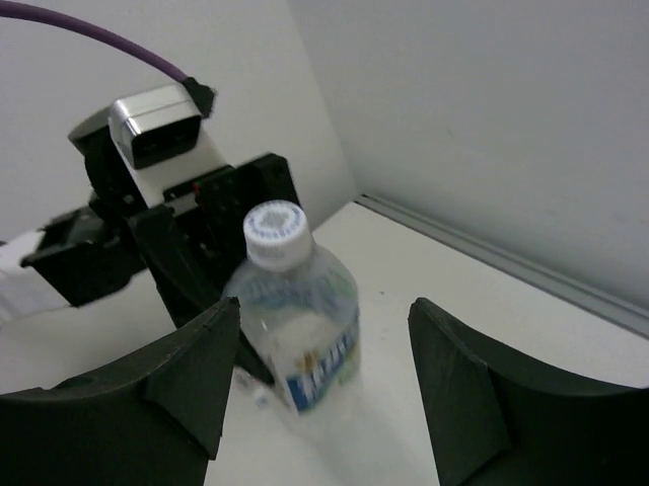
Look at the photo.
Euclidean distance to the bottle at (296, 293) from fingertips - 4.6cm
